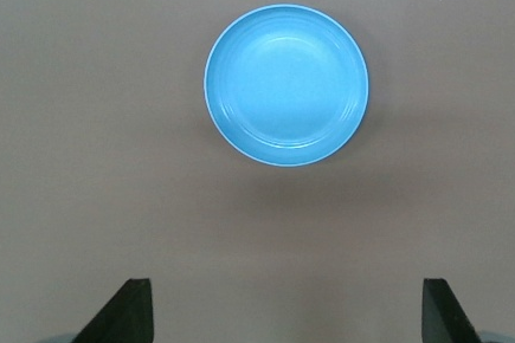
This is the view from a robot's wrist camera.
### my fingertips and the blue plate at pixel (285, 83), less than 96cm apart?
yes

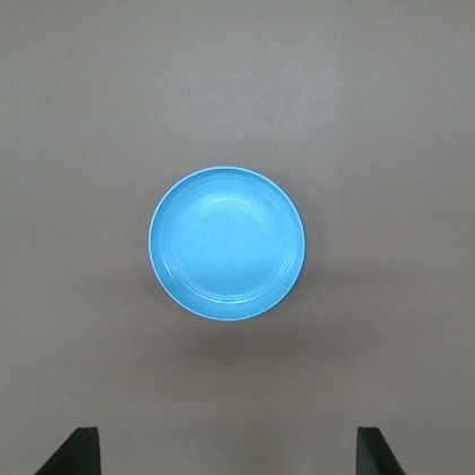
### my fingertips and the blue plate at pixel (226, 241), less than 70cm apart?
yes

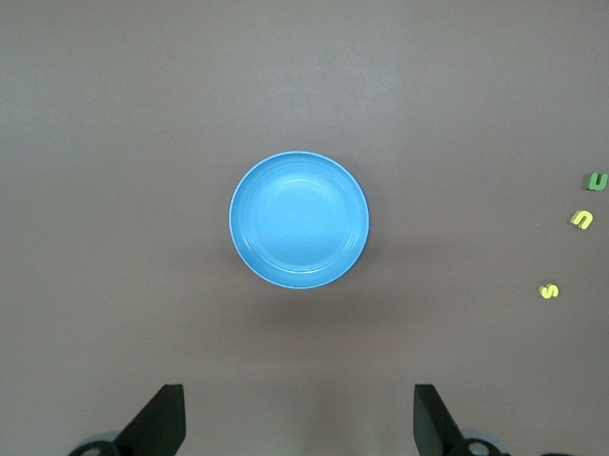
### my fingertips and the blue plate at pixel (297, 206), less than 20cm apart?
no

